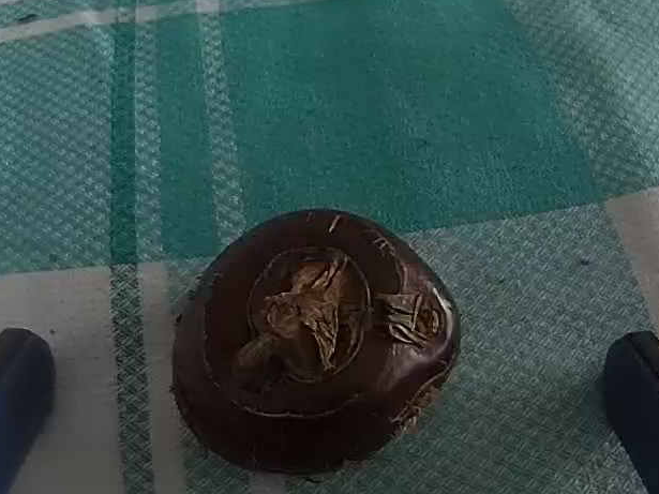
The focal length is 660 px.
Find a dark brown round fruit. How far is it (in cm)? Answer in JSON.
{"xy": [317, 337], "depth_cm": 9.2}
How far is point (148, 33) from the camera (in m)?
0.16
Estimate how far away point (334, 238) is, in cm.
10.4
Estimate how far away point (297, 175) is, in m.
0.14
